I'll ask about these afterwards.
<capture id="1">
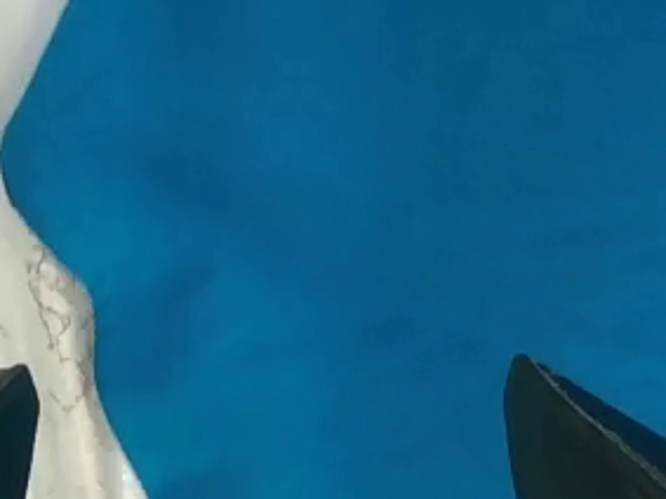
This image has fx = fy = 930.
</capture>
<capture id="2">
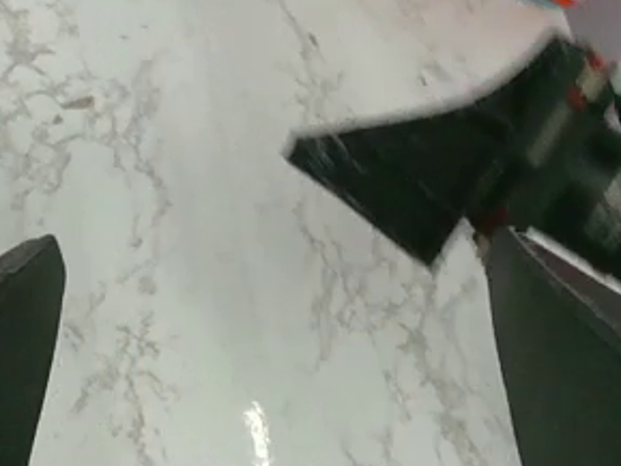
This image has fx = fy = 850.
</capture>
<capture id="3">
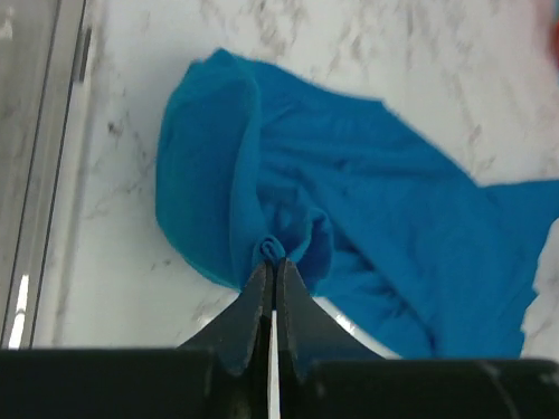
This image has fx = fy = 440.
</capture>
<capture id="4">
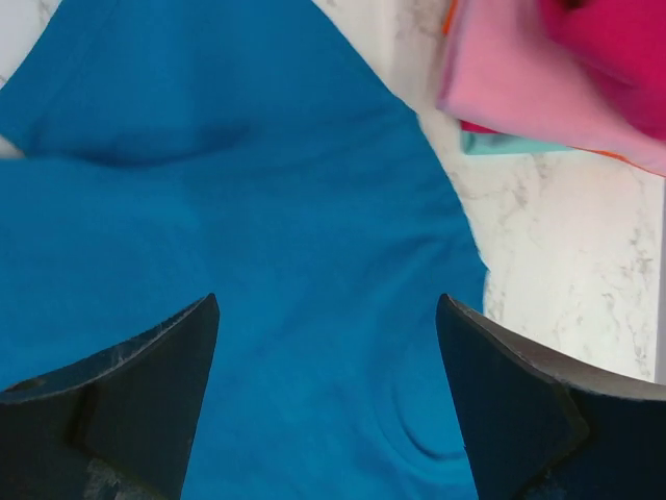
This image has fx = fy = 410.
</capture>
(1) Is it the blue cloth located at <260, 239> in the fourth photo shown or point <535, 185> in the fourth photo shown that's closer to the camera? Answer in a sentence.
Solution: Comparing how far the blue cloth located at <260, 239> in the fourth photo shown and point <535, 185> in the fourth photo shown are from the camera, the nearer is the blue cloth located at <260, 239> in the fourth photo shown.
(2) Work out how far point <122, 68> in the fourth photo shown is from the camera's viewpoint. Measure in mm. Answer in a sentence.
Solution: Point <122, 68> in the fourth photo shown appears at a camera distance of 214 millimetres.
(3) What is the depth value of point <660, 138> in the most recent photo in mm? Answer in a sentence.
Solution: The distance from the camera to point <660, 138> in the most recent photo is 238 millimetres.
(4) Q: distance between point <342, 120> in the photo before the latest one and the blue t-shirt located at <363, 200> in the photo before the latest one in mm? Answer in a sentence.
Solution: The real-world distance between point <342, 120> in the photo before the latest one and the blue t-shirt located at <363, 200> in the photo before the latest one is approximately 80 millimetres.
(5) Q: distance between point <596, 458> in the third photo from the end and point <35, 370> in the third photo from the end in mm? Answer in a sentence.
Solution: In the real scene, point <596, 458> in the third photo from the end and point <35, 370> in the third photo from the end are separated by 82 millimetres, point to point.
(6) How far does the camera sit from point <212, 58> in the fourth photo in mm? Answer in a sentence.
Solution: Point <212, 58> in the fourth photo sits 229 millimetres from the camera.
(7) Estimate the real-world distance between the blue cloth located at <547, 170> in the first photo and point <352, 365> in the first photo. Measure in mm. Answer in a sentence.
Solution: The actual distance between the blue cloth located at <547, 170> in the first photo and point <352, 365> in the first photo is close to 81 millimetres.
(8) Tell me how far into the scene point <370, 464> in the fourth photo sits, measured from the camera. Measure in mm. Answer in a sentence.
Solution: Point <370, 464> in the fourth photo appears at a camera distance of 290 millimetres.
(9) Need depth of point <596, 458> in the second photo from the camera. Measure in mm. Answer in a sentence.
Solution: The photo places point <596, 458> in the second photo at a depth of 102 millimetres.
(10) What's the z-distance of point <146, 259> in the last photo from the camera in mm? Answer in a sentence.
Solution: The distance from the camera to point <146, 259> in the last photo comes out to 227 millimetres.
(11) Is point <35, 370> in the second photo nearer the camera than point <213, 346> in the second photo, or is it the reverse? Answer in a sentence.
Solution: Between point <35, 370> in the second photo and point <213, 346> in the second photo, the lens is nearest to point <35, 370> in the second photo.
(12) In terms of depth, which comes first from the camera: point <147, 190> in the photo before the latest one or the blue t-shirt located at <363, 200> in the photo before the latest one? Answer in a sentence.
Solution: Between point <147, 190> in the photo before the latest one and the blue t-shirt located at <363, 200> in the photo before the latest one, the one that comes first in depth is point <147, 190> in the photo before the latest one.
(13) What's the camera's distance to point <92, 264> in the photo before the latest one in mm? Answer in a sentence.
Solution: The camera is separated from point <92, 264> in the photo before the latest one by 319 millimetres.
